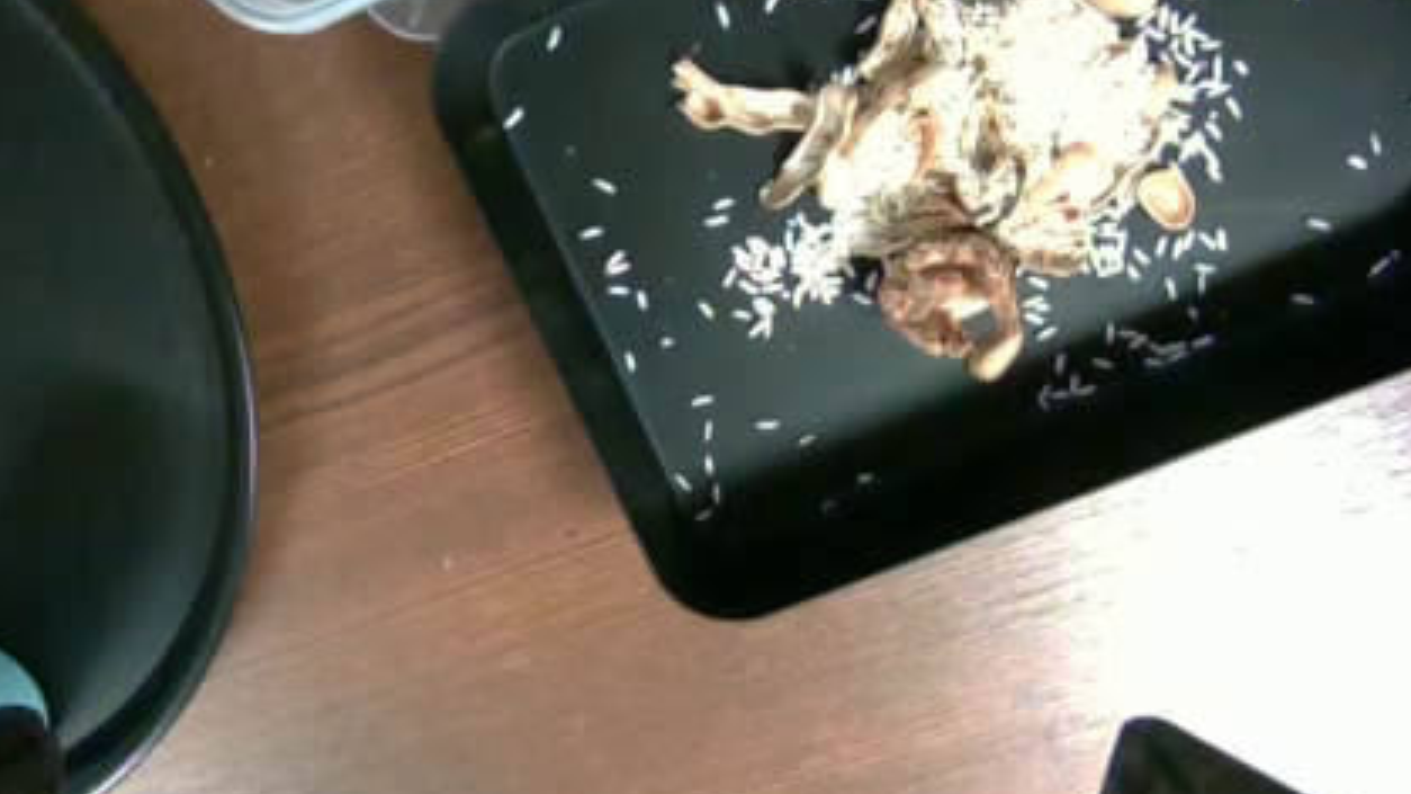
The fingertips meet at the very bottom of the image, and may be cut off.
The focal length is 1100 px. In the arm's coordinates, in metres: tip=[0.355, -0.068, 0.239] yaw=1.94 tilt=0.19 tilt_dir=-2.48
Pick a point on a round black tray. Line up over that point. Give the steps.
Round black tray: at (1, 501)
Going straight down, the gripper lands at: (625, 292)
Gap right in the image ~ -0.206 m
Gap up in the image ~ -0.073 m
Image right, in the arm's axes = (cos(yaw), sin(yaw)) = (cos(1.94), sin(1.94)) = (-0.361, 0.933)
Image up, in the arm's axes = (-sin(yaw), cos(yaw)) = (-0.933, -0.361)
Move = gap right * image right + gap up * image up = -0.206 * (-0.361, 0.933) + (-0.073) * (-0.933, -0.361) = (0.142, -0.166) m
Target = tip + move = (0.355, -0.068) + (0.142, -0.166) = (0.497, -0.234) m
Length of the move = sqrt(0.142**2 + (-0.166)**2) = 0.218 m
Lined up already (within 0.02 m)? 0.218 >= 0.02, so no
